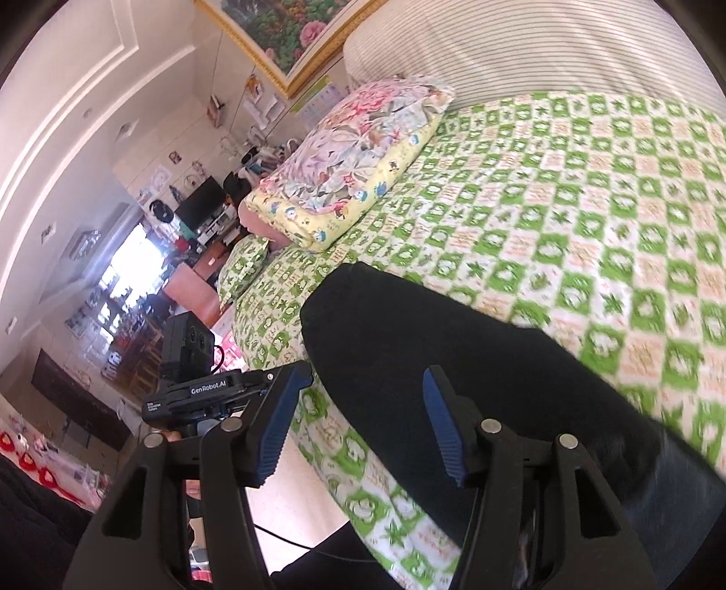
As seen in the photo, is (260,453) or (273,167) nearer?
(260,453)

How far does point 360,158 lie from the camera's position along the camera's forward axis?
495 mm

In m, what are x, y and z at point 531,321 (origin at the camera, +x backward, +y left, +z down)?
(-0.221, -0.155, 0.021)

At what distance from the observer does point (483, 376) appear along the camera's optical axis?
19.6 centimetres

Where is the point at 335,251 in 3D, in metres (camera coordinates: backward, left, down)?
(-0.526, 0.049, -0.091)

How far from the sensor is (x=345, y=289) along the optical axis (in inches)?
13.42

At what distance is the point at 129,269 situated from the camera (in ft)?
11.654

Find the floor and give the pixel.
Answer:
(277, 495)

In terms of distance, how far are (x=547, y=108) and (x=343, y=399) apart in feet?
1.905

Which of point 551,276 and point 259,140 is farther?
point 259,140

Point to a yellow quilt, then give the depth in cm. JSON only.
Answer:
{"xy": [359, 164], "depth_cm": 49.6}

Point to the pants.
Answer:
[431,363]

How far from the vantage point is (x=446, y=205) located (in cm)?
40.8

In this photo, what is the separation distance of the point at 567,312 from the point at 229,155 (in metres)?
3.231

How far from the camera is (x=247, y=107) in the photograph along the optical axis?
1.641m

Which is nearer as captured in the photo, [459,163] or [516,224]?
[516,224]

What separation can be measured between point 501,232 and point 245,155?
265.0cm

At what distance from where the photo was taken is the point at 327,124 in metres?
0.516

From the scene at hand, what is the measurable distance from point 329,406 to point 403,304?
0.446 feet

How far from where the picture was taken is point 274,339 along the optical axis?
1.426ft
